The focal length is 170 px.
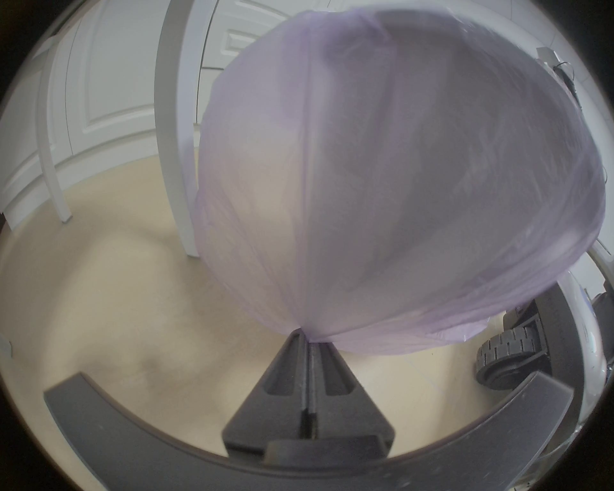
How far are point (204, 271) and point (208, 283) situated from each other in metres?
0.019

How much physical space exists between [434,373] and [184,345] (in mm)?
331

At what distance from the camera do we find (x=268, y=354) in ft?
0.496

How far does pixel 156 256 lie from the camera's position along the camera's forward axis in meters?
0.179

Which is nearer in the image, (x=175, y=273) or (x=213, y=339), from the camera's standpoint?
(x=213, y=339)

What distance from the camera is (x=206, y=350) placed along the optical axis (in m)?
0.134

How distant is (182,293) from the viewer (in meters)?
0.163

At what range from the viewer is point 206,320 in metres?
0.154

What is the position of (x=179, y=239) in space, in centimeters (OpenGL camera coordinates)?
(-18.7, 1.0, -20.9)

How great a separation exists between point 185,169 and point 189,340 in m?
0.165

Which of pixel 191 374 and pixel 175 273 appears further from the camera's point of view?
pixel 175 273

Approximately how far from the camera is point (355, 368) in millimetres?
163

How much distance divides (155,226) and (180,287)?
13.0 cm

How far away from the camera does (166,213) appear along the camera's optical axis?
0.771 ft

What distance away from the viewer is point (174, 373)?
107mm

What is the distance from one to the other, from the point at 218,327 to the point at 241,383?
6.3 centimetres

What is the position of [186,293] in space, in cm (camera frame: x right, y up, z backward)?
(-14.0, -5.5, -16.5)

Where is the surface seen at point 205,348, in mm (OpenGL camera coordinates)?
(-101, -103, -135)

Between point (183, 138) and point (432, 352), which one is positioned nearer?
point (183, 138)

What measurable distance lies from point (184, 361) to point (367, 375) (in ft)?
0.658

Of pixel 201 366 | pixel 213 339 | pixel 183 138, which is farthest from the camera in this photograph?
pixel 213 339

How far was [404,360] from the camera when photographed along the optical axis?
7.07 inches

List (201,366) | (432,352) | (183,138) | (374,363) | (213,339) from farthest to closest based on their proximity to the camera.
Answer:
(432,352) → (374,363) → (213,339) → (201,366) → (183,138)
